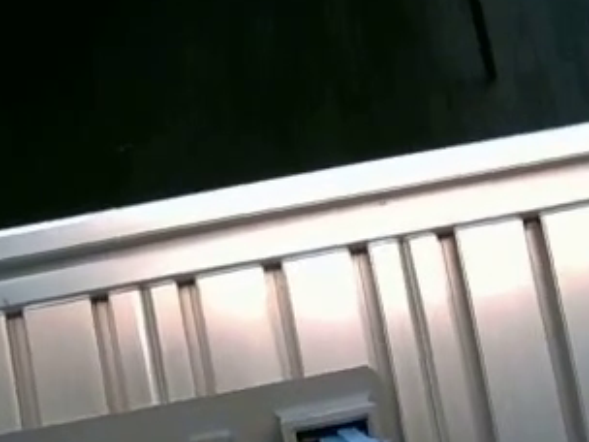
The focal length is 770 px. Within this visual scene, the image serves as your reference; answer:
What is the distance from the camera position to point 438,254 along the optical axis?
13.64 inches

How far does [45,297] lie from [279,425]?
119 mm

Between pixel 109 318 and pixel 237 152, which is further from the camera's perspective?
pixel 237 152

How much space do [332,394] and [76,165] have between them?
89.7cm

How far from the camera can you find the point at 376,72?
1.17 m

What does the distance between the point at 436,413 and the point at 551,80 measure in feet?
3.08

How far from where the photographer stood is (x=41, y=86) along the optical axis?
3.821 ft

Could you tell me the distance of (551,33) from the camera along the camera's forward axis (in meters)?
1.19

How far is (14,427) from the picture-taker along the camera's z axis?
323 millimetres

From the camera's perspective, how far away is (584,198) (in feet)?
1.15

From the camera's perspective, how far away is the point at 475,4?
3.868 feet

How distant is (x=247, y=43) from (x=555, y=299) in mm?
902

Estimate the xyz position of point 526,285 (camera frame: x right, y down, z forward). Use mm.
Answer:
(104, 29, 345)

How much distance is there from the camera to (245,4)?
3.894 ft

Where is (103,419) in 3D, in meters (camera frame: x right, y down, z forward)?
(-0.082, 0.085, 0.321)

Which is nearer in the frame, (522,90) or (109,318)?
(109,318)

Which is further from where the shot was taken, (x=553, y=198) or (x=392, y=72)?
(x=392, y=72)

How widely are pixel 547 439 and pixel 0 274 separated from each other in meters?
0.25

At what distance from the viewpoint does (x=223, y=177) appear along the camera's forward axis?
1.14 meters

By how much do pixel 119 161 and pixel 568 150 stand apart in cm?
87.9

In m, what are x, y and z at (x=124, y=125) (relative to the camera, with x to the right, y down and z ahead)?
(-0.252, -0.140, 1.153)
